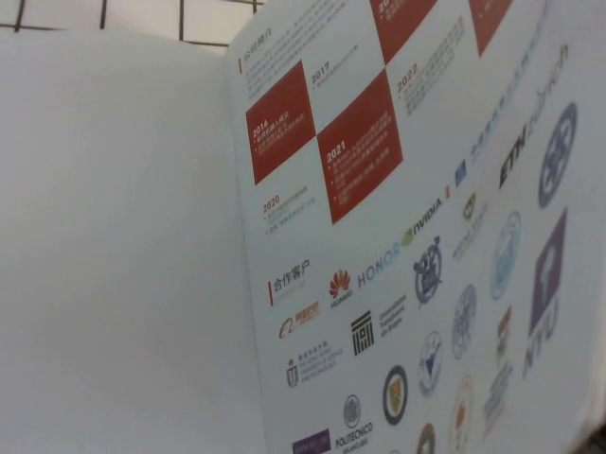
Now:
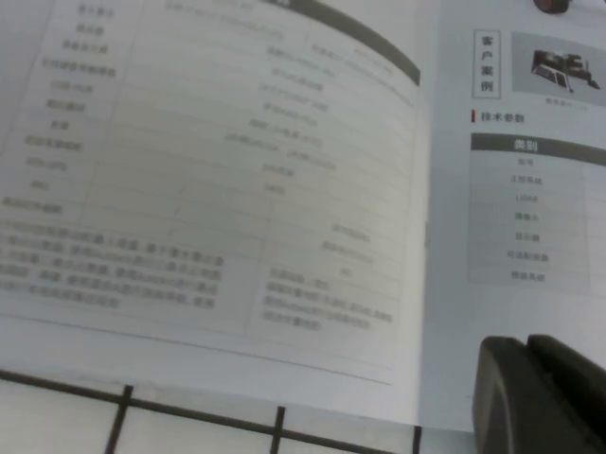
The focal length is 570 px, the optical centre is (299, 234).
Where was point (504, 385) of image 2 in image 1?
on the gripper
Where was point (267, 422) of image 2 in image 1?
out of view
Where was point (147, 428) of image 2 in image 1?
out of view
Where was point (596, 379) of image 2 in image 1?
on the gripper
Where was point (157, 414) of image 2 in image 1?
out of view
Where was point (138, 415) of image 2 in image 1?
out of view
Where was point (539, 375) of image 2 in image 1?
on the gripper
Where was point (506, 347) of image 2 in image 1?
on the gripper
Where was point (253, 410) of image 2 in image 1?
out of view
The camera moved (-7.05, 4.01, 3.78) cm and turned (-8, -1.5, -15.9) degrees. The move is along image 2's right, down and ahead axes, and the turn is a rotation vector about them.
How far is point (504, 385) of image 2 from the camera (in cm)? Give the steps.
In image 1: it moves with the camera, so can't triangulate
Depth by eye ≈ 9.1 cm
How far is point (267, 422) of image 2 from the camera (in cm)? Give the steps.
In image 1: out of view, so can't triangulate
Depth by eye ≈ 19.4 cm
